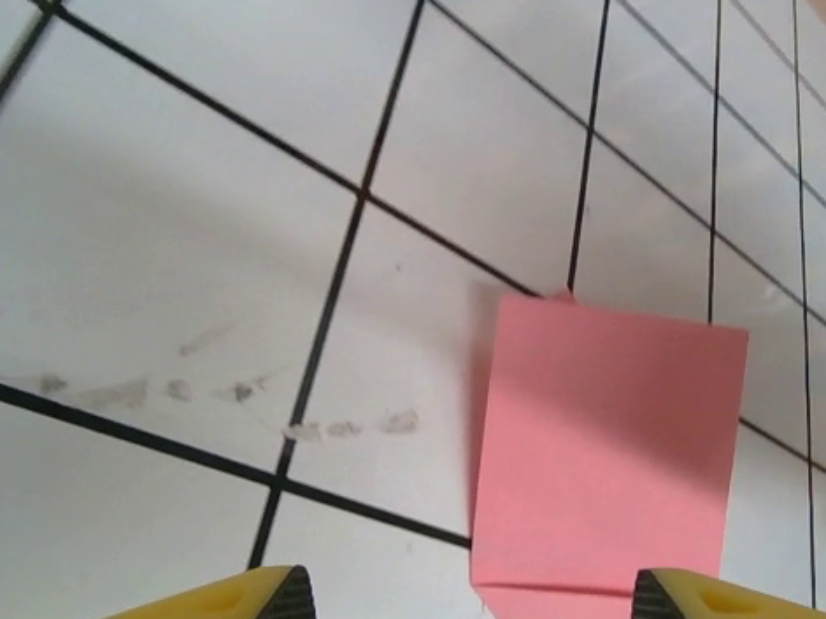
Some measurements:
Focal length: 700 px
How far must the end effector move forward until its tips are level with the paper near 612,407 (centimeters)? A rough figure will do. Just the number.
14
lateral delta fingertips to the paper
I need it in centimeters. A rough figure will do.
5 right
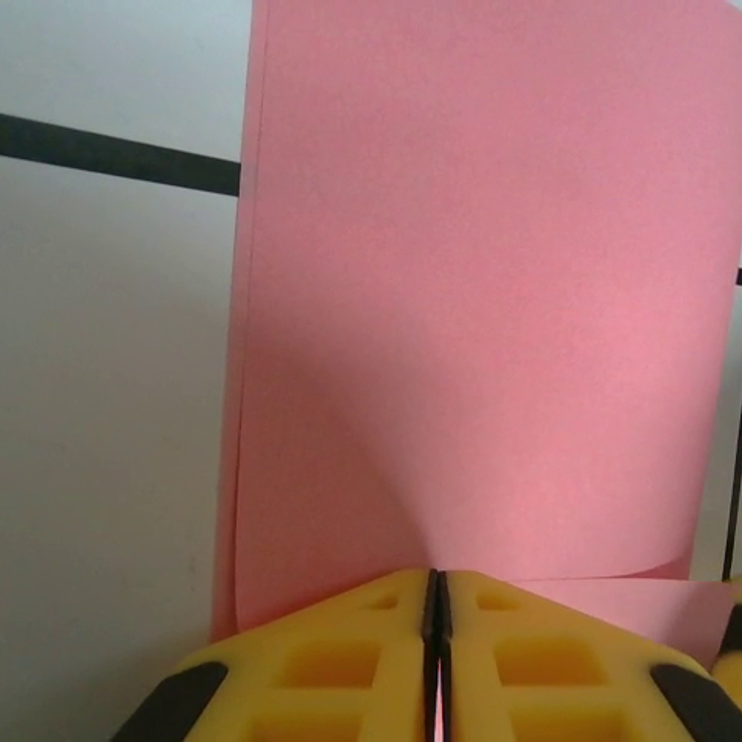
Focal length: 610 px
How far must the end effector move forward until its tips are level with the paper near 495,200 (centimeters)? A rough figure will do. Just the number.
3
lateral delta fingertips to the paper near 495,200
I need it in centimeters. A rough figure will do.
1 right
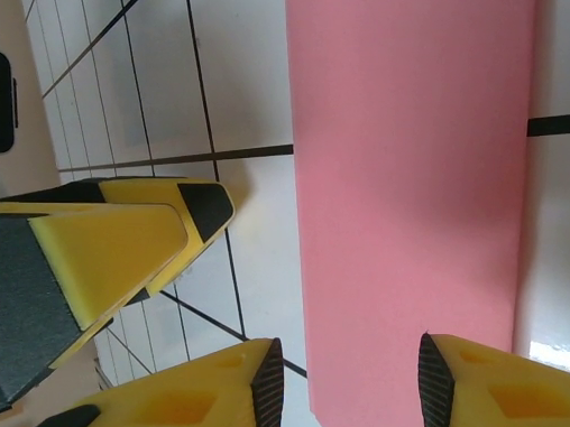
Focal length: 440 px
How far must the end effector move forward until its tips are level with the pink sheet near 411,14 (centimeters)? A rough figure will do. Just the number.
6
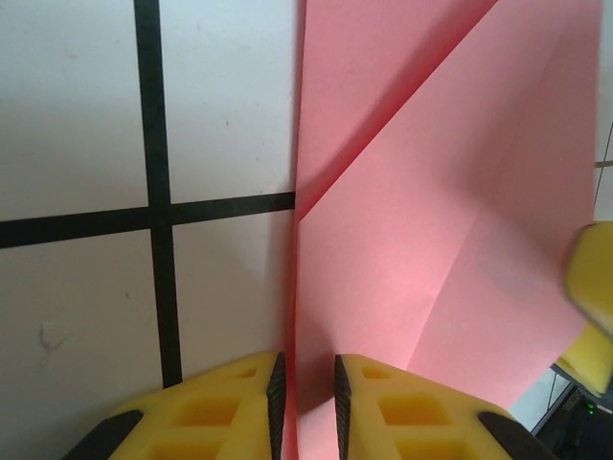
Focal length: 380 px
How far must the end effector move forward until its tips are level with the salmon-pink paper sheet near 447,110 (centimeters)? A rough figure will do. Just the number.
5
